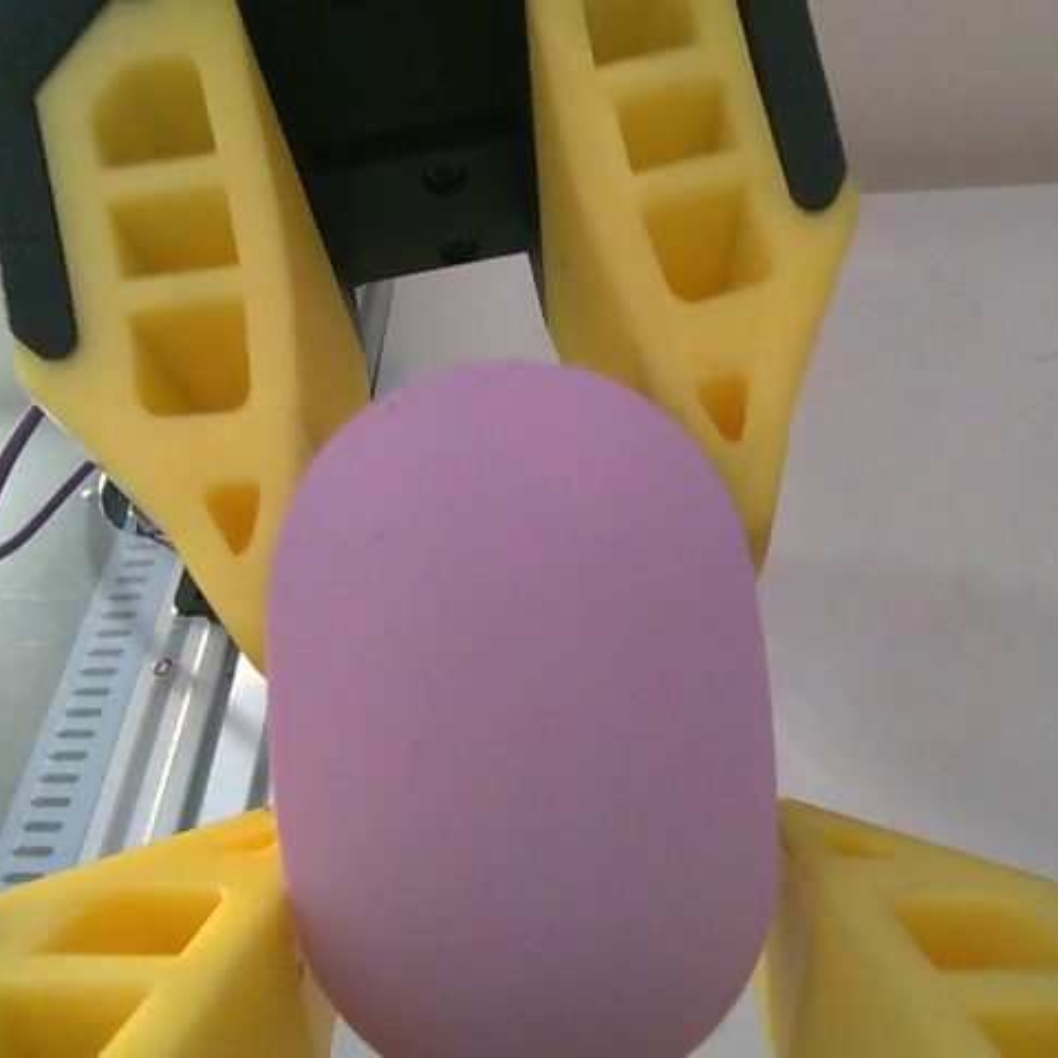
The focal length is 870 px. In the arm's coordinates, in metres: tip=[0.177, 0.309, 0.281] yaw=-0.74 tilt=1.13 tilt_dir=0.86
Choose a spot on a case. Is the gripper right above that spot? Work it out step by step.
Case: at (523, 730)
Spot straight below the gripper: (550, 838)
Error right in the image ≈ -0.001 m
Error up in the image ≈ -0.003 m
Image right, in the arm's axes = (cos(yaw), sin(yaw)) = (cos(-0.74), sin(-0.74)) = (0.738, -0.674)
Image up, in the arm's axes = (-sin(yaw), cos(yaw)) = (0.674, 0.738)
Move = error right · image right + error up · image up = -0.001 · (0.738, -0.674) + (-0.003) · (0.674, 0.738) = (-0.003, -0.002) m
Goal = tip + move = (0.177, 0.309) + (-0.003, -0.002) = (0.174, 0.307) m
Length of the move = √((-0.003)² + (-0.002)²) = 0.004 m
Lined up (within 0.02 m)? 0.004 < 0.02, so yes
